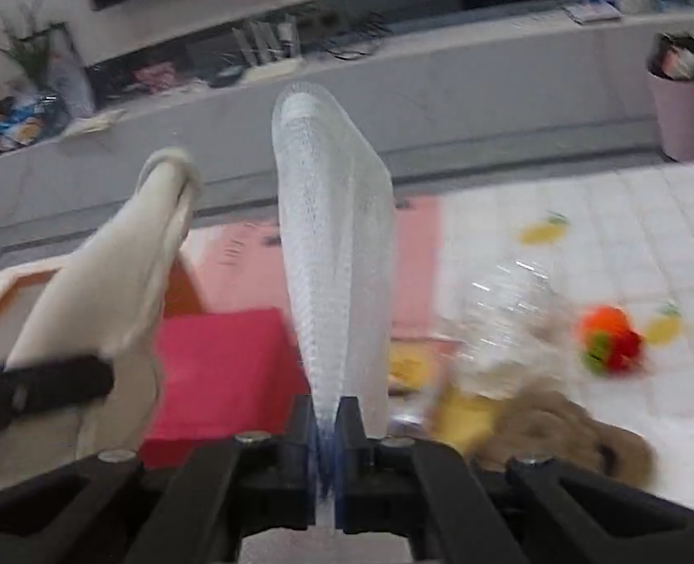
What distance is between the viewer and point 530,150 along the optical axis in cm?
165.1

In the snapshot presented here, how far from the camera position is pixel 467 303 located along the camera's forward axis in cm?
48.6

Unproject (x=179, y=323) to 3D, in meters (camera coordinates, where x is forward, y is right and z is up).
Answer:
(0.420, -0.115, -0.029)

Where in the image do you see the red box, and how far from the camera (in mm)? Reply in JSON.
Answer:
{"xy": [217, 381], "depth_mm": 356}

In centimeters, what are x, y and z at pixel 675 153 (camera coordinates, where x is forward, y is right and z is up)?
(139.7, 83.3, 31.9)

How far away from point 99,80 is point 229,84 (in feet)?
2.11

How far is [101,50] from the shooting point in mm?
2059

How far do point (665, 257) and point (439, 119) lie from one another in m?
1.34

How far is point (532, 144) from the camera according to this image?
1.68 metres

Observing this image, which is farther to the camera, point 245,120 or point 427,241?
point 245,120

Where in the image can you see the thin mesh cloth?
[334, 235]

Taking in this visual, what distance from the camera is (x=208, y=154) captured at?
196.3 centimetres

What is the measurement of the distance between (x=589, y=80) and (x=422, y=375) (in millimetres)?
1477

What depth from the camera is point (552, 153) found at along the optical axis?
1617mm

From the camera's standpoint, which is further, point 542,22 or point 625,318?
point 542,22

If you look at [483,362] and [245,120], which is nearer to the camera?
[483,362]

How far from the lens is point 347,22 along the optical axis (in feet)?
6.22

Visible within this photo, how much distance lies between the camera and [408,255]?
62.8cm

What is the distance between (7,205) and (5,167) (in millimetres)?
175
